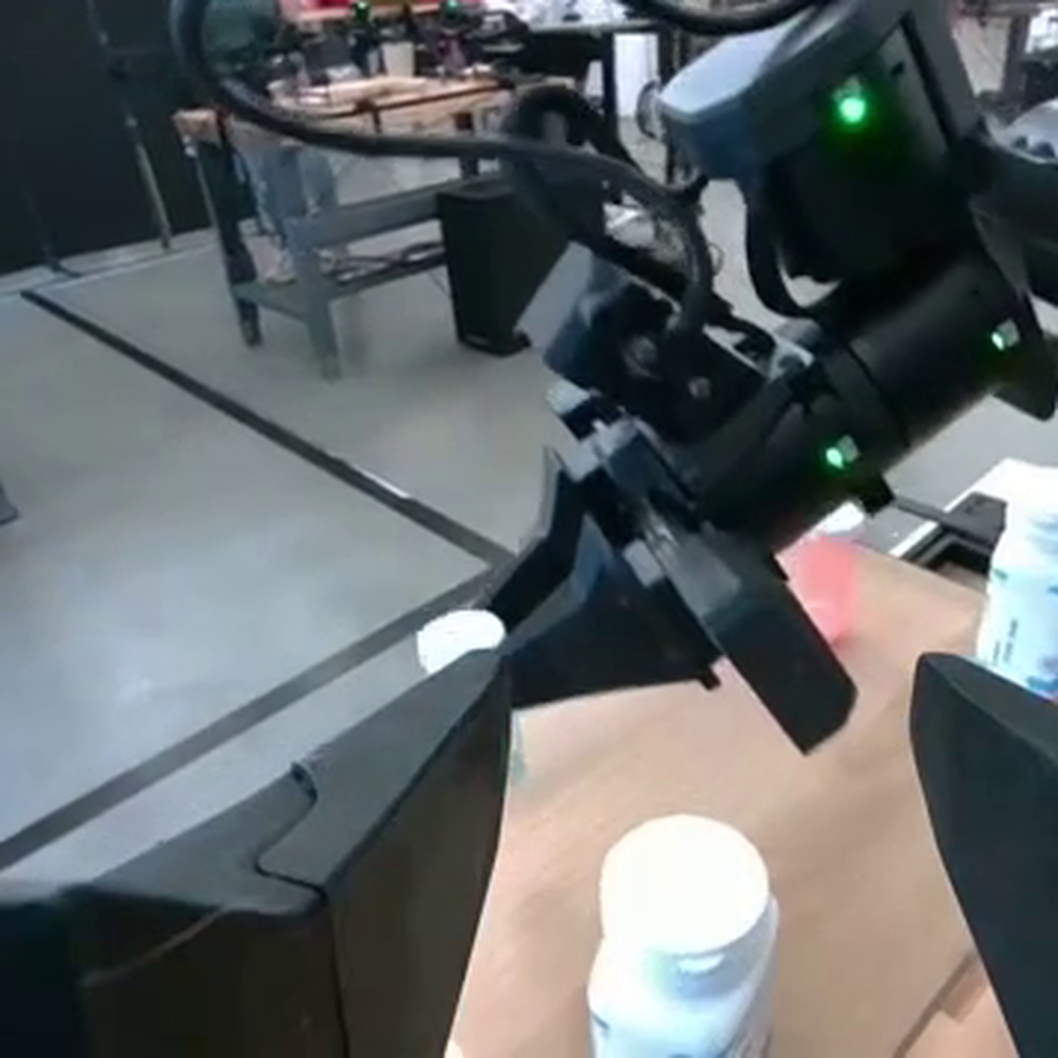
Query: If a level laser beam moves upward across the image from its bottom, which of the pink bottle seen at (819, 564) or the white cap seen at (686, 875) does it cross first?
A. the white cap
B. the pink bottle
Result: A. the white cap
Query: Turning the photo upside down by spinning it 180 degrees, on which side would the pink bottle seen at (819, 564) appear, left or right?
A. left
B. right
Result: A. left
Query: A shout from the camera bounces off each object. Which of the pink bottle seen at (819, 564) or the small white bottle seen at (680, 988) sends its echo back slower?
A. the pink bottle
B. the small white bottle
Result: A. the pink bottle
